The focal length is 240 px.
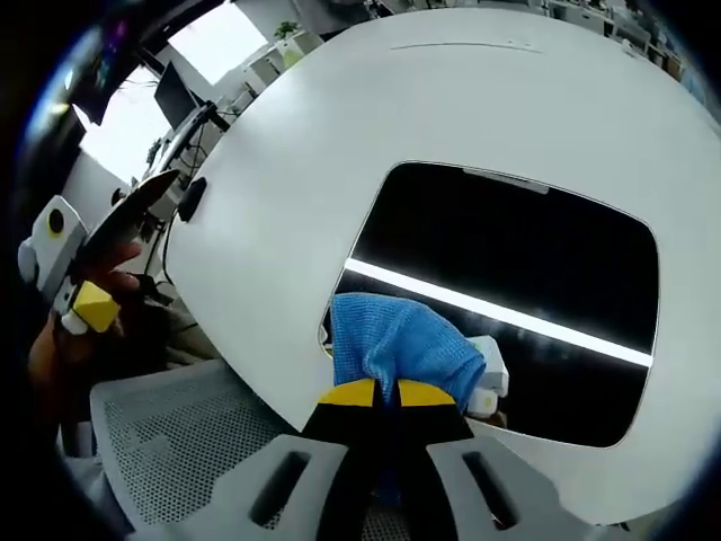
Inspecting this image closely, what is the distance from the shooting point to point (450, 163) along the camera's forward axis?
0.555ft

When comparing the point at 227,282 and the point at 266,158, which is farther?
the point at 266,158

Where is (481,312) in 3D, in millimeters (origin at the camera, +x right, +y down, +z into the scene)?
(63, 22, 126)

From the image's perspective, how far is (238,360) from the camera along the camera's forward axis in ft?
0.618

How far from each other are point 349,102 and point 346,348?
31.3cm

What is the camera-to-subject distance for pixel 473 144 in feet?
0.549

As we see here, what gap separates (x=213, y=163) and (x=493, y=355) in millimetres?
635

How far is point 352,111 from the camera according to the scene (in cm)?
25.2

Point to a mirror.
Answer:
(507, 293)

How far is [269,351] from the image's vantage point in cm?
17.7

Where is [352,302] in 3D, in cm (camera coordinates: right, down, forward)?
(-1.1, 1.5, 12.5)

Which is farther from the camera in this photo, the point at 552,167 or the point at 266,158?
the point at 266,158

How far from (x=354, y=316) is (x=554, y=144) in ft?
0.713

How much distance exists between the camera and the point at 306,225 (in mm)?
205

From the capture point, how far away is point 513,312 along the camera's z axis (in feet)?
0.389

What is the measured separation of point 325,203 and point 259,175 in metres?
0.153

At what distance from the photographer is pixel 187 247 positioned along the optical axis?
320mm

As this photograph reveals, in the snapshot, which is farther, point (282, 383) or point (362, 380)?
point (282, 383)

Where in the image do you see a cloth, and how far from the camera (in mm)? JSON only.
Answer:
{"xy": [400, 344], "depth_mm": 112}
